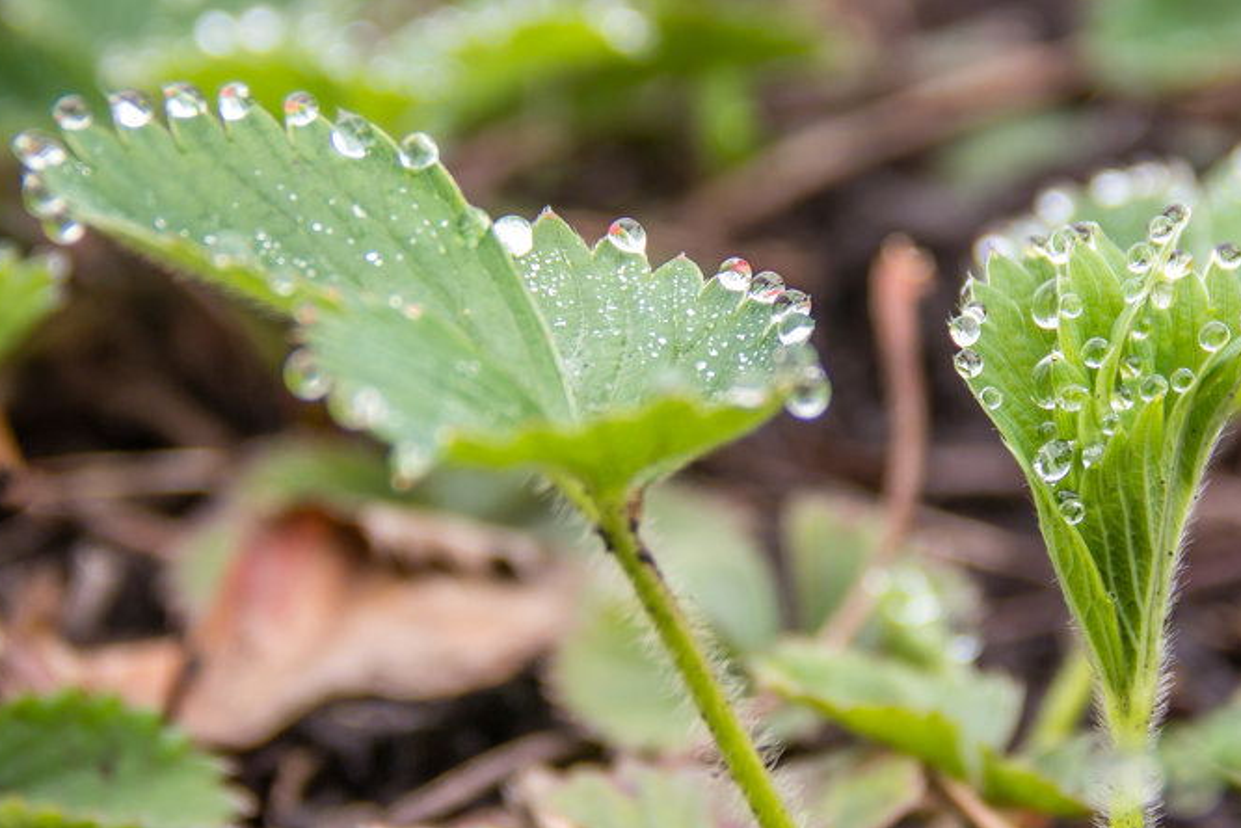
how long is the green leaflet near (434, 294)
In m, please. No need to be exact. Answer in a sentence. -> Judging from the image, the green leaflet near (434, 294) is about 0.04 meters long.
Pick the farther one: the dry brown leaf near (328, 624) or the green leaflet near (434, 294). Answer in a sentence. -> Depth comparison of the dry brown leaf near (328, 624) and the green leaflet near (434, 294): the farther is the dry brown leaf.
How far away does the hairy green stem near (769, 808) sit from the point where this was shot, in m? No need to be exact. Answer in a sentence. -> In camera coordinates, the hairy green stem near (769, 808) has a depth of 0.10 meters.
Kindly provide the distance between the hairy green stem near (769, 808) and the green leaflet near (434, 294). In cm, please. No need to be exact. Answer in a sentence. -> The actual distance between the hairy green stem near (769, 808) and the green leaflet near (434, 294) is close to 3 centimeters.
